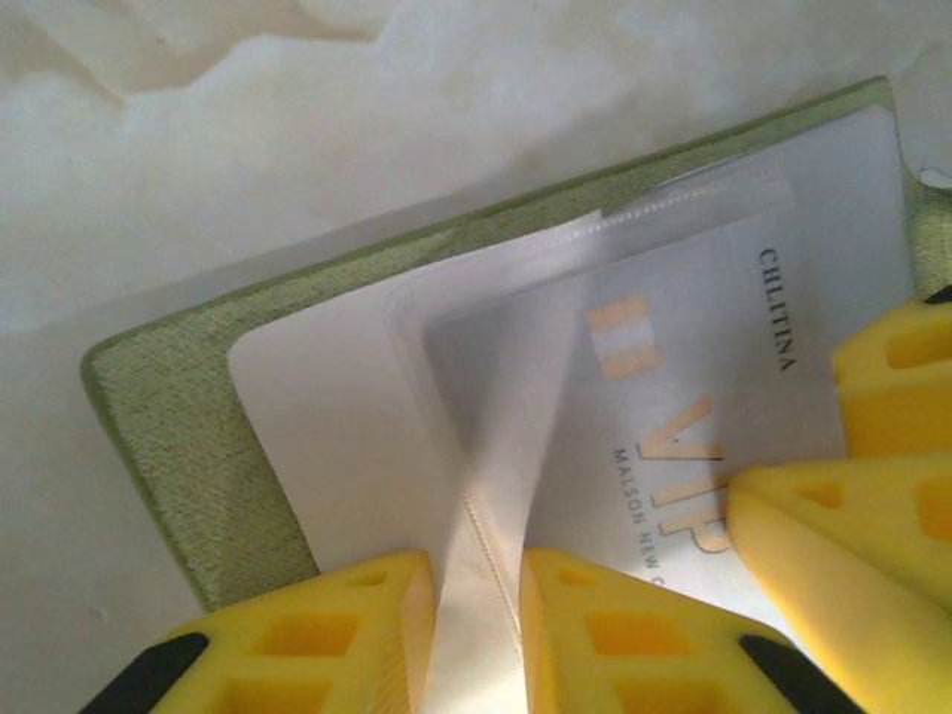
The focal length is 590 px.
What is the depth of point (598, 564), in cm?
8.3
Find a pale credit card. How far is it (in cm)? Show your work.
Location: (613, 390)
Opposite edges: (533, 502), (836, 402)
Apparent size = sqrt((836 - 533)**2 + (502 - 402)**2) = 319 px
Actual size ~ 4.7 cm
Depth = focal length * actual size / apparent size = 590 * 4.7 / 319 = 8.7 cm
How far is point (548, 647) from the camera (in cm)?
6.6
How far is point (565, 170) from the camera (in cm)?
9.8
